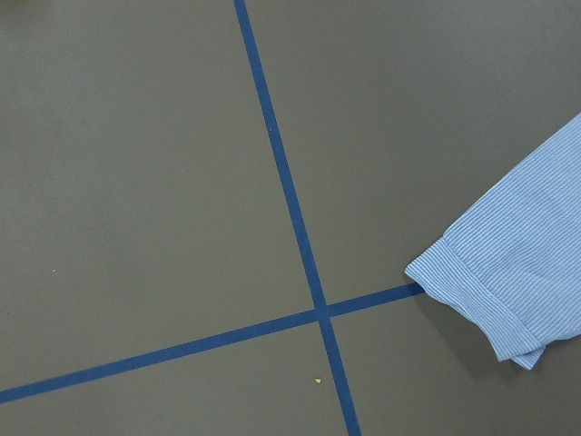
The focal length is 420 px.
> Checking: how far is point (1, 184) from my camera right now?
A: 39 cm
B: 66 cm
A
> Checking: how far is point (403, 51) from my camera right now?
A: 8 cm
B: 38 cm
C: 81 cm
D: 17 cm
B
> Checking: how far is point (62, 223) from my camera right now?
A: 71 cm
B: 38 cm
B
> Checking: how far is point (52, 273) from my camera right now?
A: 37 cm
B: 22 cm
A
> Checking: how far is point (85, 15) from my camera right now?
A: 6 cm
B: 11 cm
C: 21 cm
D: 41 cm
D
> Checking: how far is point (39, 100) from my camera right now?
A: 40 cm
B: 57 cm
A
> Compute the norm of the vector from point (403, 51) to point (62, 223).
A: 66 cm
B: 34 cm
B
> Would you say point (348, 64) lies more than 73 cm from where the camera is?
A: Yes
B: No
B
